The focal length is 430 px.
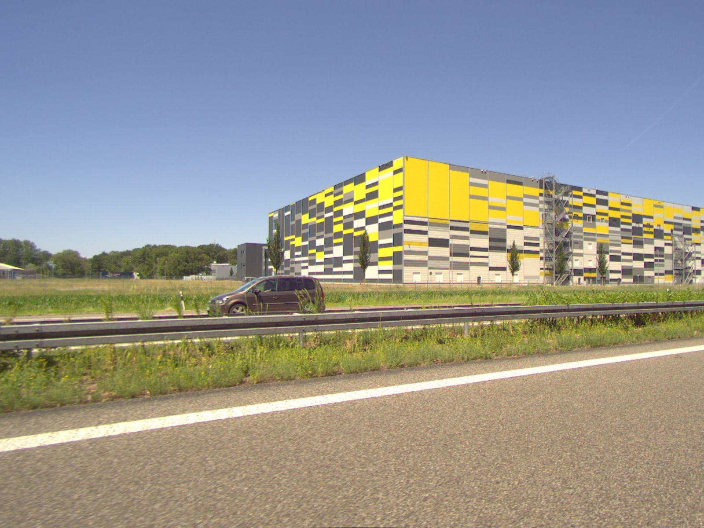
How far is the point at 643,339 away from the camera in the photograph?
9.43 meters

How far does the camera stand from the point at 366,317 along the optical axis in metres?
8.30

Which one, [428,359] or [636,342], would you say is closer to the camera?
[428,359]

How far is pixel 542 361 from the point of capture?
7.07 metres

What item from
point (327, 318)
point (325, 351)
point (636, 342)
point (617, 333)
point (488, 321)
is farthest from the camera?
point (488, 321)

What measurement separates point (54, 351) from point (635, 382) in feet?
27.8

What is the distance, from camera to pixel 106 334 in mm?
6193

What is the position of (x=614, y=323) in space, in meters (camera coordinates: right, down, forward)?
(7.05, 1.52, 11.46)

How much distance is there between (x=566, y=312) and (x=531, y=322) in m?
1.05

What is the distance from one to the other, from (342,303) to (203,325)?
107 inches

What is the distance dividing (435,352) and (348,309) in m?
1.74

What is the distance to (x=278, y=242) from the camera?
63790 millimetres

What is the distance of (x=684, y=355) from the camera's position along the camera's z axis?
785cm

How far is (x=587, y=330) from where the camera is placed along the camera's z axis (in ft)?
30.6

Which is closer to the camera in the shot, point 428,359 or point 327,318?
point 428,359

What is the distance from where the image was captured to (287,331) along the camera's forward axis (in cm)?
818

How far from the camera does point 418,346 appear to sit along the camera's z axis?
7.94 m

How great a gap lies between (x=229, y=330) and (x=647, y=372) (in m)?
6.48

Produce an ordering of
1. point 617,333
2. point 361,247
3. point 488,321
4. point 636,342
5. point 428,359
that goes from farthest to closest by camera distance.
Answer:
point 361,247
point 488,321
point 617,333
point 636,342
point 428,359

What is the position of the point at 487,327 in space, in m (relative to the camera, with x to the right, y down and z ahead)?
(3.08, 1.38, 9.77)

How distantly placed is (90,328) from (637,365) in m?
8.37

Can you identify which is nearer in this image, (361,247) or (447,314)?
(447,314)

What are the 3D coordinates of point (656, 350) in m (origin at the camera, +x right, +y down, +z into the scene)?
(5.92, 1.61, 8.26)
